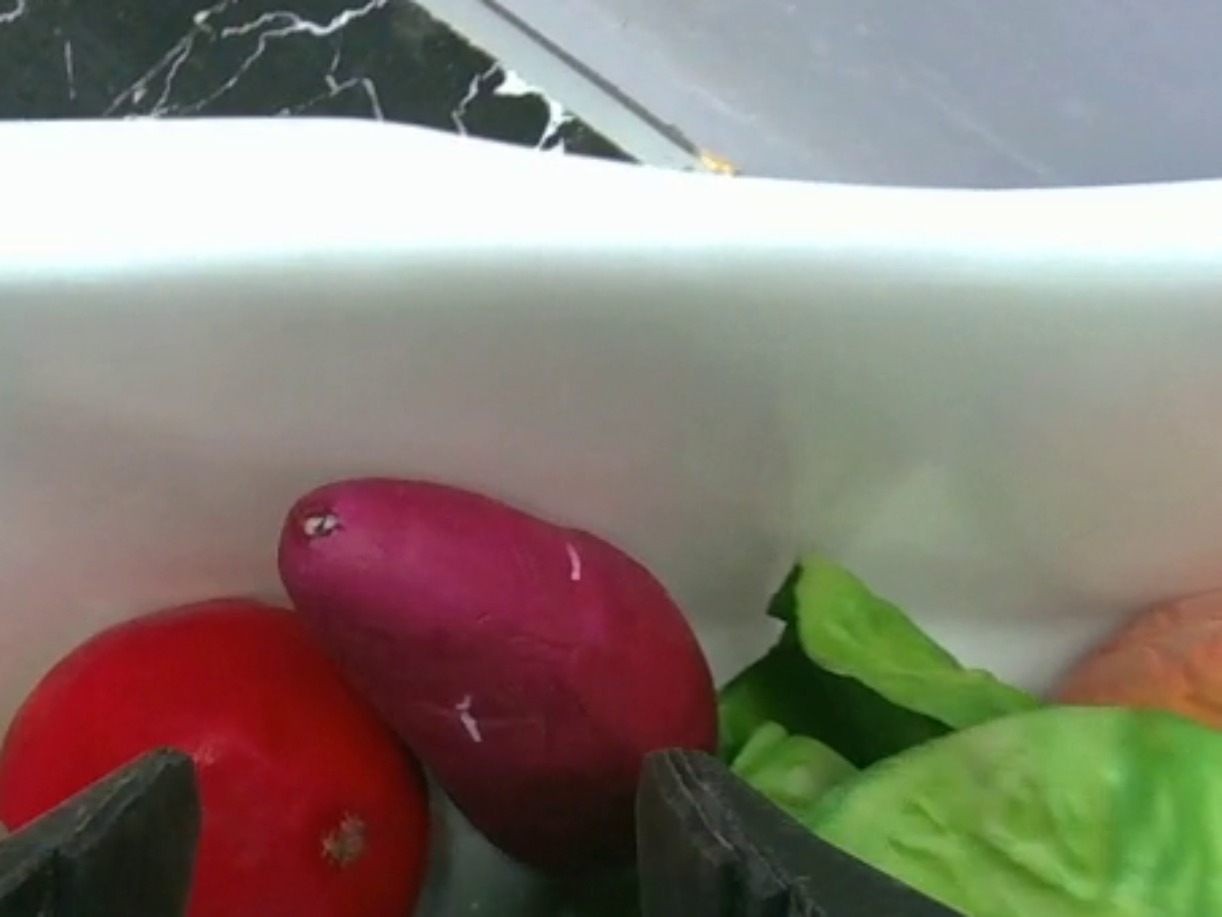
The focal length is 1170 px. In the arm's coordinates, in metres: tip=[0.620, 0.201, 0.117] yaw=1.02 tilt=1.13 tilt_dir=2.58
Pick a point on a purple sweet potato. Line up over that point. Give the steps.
Purple sweet potato: pixel (505, 635)
Going straight down, the gripper lands at: (413, 798)
Gap right in the image ≈ 0.012 m
Gap up in the image ≈ 0.017 m
Image right, in the arm's axes = (cos(yaw), sin(yaw)) = (cos(1.02), sin(1.02)) = (0.523, 0.852)
Image up, in the arm's axes = (-sin(yaw), cos(yaw)) = (-0.852, 0.523)
Move = gap right * image right + gap up * image up = 0.012 * (0.523, 0.852) + 0.017 * (-0.852, 0.523) = (-0.008, 0.019) m
Goal = tip + move = (0.620, 0.201) + (-0.008, 0.019) = (0.612, 0.220) m
Distance to move = sqrt((-0.008)^2 + 0.019^2) = 0.021 m
Lined up to begin with (within 0.02 m)? 0.021 >= 0.02, so no
